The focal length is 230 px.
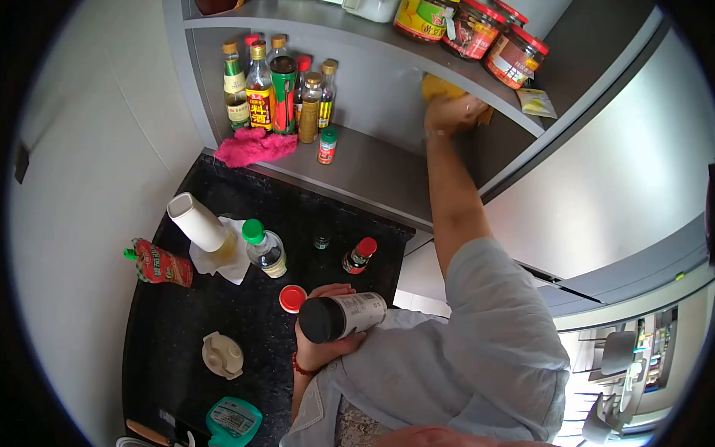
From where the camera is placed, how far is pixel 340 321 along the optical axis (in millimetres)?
247

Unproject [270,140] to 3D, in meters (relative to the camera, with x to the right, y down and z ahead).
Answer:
(-0.206, -0.192, 0.499)

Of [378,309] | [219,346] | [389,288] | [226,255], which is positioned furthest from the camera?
[389,288]

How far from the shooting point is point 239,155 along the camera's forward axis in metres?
0.504

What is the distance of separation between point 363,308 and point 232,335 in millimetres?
363

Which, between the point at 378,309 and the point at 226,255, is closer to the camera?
the point at 378,309

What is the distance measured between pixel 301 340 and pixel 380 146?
515 millimetres

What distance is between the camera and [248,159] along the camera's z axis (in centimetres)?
50.4

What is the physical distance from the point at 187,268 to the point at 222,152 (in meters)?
0.301

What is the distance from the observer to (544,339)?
13.1 cm

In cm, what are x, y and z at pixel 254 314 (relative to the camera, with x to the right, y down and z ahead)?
(-23.6, 20.7, 46.5)

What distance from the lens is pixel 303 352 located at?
291 mm

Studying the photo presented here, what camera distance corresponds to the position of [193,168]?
0.495 meters

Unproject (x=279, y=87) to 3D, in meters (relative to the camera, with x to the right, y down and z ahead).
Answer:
(-0.153, -0.260, 0.377)

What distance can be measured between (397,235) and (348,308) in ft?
1.047

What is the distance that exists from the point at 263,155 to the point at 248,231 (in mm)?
274

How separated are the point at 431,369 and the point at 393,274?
0.374 meters

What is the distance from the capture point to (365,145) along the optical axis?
1.982 ft

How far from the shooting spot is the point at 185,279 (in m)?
0.419

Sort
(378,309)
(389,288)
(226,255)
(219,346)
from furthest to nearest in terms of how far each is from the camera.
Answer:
(389,288) → (226,255) → (219,346) → (378,309)

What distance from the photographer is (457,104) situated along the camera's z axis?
40.3 centimetres

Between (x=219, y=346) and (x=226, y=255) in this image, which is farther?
(x=226, y=255)
